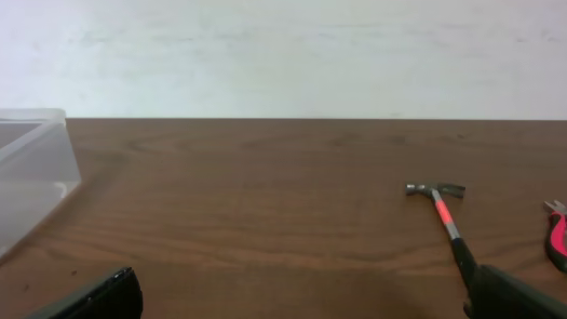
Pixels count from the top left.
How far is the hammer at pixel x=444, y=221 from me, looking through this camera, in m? approx. 0.353 m
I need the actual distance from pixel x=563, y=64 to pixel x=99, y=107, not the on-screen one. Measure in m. approx. 0.768 m
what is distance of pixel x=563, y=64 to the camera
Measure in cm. approx. 51.4 cm
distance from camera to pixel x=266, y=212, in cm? approx. 39.6 cm
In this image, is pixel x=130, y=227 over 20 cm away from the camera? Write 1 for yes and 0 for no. 1
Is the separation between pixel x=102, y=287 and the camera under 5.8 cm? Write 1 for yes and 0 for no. 0
